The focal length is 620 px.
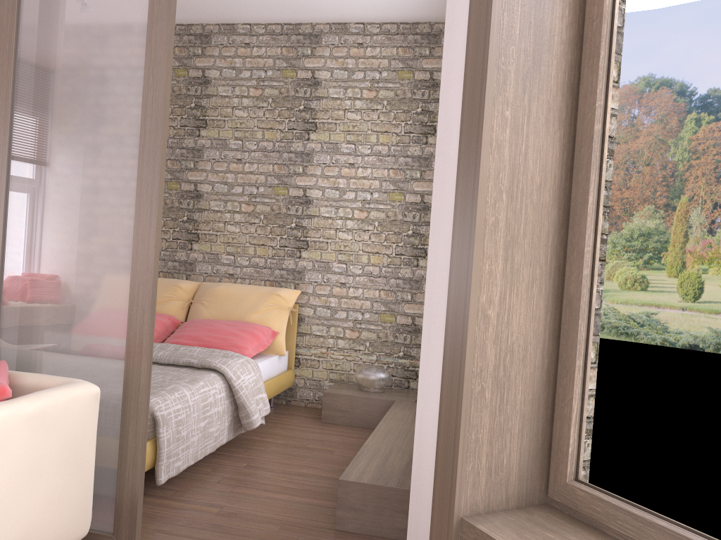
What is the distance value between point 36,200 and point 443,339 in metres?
1.76

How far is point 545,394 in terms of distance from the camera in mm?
2121

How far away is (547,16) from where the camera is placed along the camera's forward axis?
204cm

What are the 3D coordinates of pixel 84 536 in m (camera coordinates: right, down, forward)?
(-1.01, 0.98, 2.29)

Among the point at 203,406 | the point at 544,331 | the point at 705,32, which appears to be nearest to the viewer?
the point at 705,32

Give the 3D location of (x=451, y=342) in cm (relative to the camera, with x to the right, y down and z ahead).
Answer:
(30, 24, 202)

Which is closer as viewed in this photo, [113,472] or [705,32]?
[705,32]

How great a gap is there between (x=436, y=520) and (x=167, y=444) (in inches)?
63.4

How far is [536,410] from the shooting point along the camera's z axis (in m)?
2.10

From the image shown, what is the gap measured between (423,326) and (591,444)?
66 cm

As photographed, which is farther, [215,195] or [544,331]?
[215,195]

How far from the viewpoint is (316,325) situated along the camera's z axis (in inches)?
207

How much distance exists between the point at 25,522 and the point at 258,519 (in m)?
1.22

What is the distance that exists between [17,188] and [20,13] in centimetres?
73

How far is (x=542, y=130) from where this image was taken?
206 cm

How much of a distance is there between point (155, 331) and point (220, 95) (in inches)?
83.0

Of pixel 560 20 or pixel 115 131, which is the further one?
pixel 115 131

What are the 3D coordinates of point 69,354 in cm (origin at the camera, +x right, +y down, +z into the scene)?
(-119, 34, 254)

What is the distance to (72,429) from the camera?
2.17 m

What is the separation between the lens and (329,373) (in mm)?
5239

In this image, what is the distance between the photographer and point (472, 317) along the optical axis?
1.96 m

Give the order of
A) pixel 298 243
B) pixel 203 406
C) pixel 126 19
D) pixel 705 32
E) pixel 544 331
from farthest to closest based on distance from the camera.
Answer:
pixel 298 243
pixel 203 406
pixel 126 19
pixel 544 331
pixel 705 32

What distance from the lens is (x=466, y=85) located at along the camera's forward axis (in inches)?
79.9
